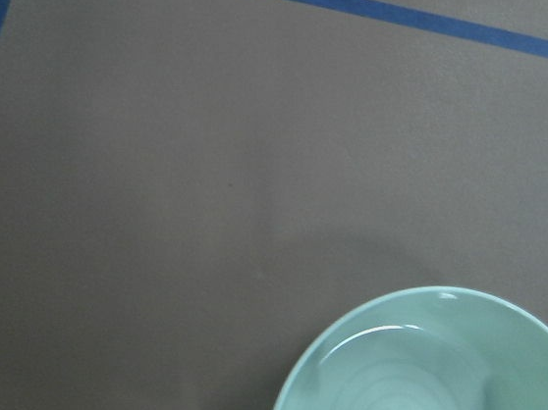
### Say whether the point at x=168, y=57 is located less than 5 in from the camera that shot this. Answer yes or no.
no

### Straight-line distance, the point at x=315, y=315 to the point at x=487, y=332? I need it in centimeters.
7.1 cm

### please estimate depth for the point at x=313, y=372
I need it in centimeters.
19.0 cm

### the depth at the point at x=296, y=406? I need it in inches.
7.4 in

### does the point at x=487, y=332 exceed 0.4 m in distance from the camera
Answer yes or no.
no

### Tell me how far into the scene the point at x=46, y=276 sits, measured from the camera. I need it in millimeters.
188 mm

